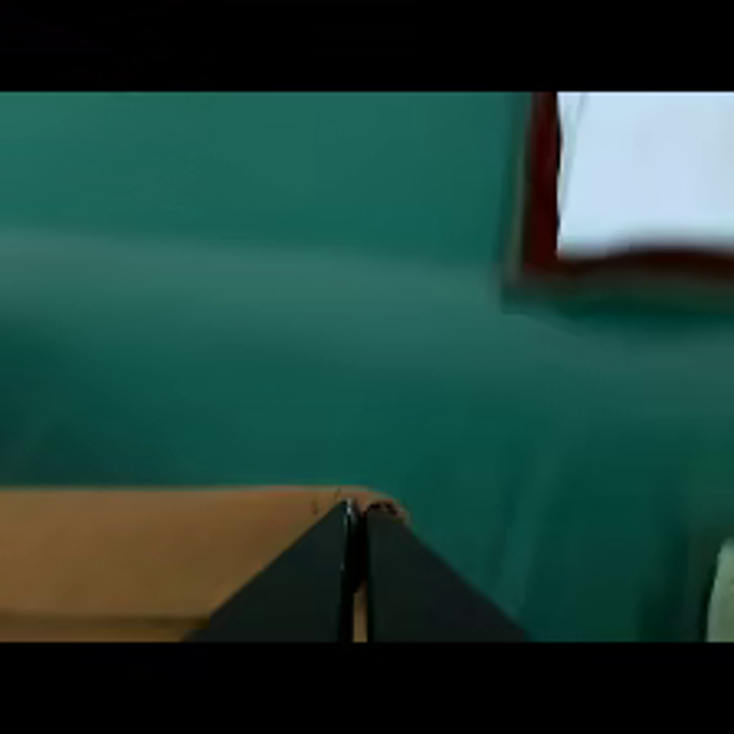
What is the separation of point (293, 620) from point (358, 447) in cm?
51.2

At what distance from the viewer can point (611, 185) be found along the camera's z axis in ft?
2.11

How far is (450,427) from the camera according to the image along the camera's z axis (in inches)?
24.05

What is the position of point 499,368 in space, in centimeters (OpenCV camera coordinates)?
(15.0, -3.2, 62.2)

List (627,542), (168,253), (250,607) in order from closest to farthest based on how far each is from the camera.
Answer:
1. (250,607)
2. (627,542)
3. (168,253)

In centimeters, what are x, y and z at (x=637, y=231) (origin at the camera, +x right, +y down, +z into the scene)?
(26.5, -14.7, 62.6)

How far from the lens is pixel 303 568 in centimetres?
12.9

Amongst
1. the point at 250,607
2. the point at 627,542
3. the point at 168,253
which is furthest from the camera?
the point at 168,253

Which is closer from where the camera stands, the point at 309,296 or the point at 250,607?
the point at 250,607

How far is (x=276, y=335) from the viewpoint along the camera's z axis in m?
0.68

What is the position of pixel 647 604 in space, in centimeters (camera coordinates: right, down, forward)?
(22.8, 13.7, 52.4)

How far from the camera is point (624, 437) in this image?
579 millimetres

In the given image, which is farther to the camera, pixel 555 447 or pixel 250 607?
pixel 555 447

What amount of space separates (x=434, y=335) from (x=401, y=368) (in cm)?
4.2

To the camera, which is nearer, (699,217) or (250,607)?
(250,607)

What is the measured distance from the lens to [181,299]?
2.384 feet

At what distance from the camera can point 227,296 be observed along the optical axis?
2.350 ft

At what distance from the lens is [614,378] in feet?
1.97

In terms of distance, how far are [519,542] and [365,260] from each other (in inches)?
11.70

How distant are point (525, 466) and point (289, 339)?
236 millimetres

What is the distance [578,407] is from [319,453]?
21.1 centimetres

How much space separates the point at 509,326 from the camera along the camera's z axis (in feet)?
2.10

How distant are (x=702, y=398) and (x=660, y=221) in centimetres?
15.3
